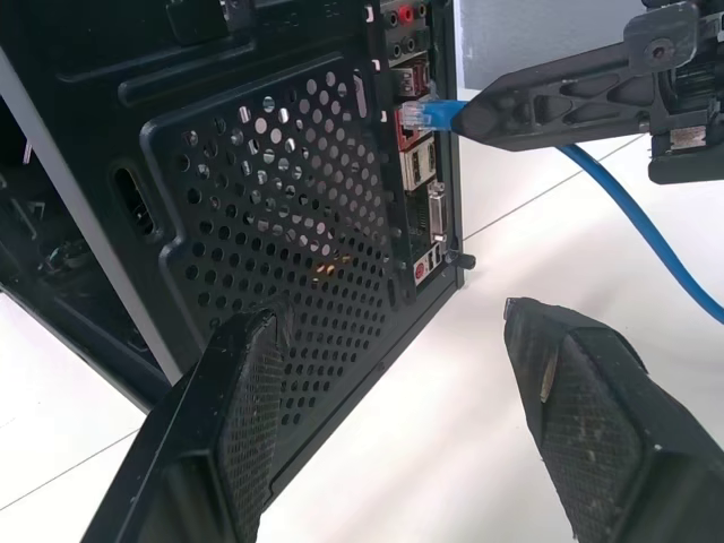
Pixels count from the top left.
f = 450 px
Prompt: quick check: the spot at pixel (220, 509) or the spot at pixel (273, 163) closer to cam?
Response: The spot at pixel (220, 509)

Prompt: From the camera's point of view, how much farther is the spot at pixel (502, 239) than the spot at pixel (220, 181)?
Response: Roughly 18.9 cm

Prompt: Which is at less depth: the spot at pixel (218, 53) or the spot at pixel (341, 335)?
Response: The spot at pixel (218, 53)

